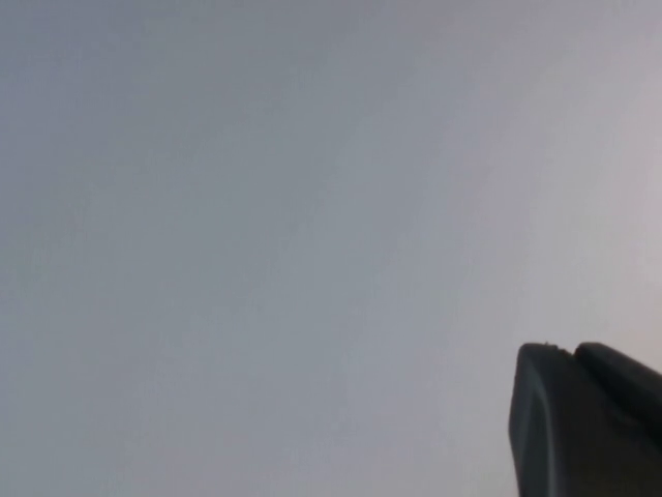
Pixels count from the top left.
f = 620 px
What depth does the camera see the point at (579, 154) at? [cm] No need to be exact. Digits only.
77
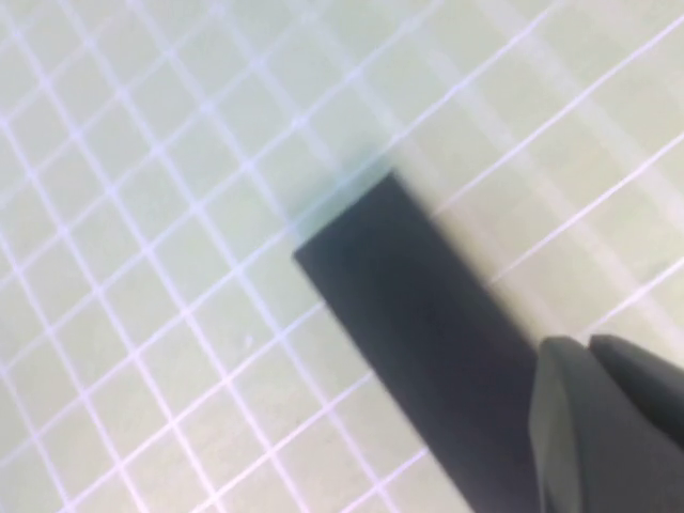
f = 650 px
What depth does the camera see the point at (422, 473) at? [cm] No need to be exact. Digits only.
35
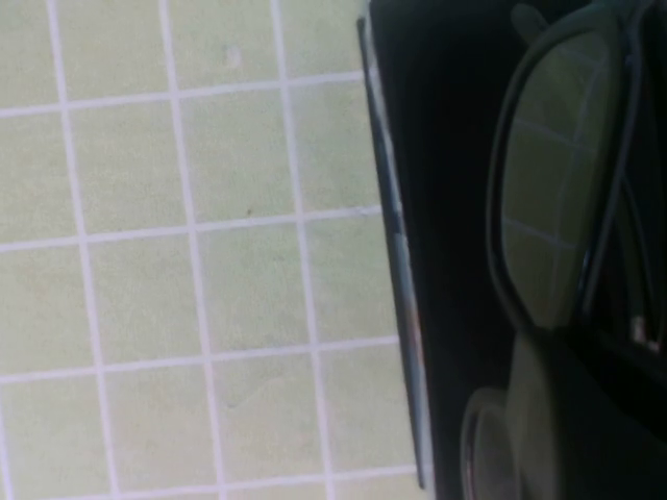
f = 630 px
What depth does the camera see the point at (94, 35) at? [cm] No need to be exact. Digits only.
23
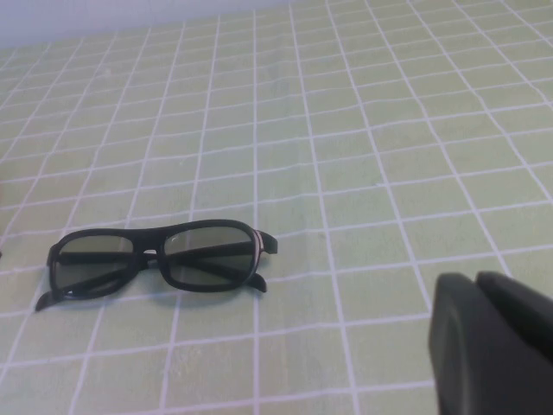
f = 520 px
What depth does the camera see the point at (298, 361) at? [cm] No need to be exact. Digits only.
28
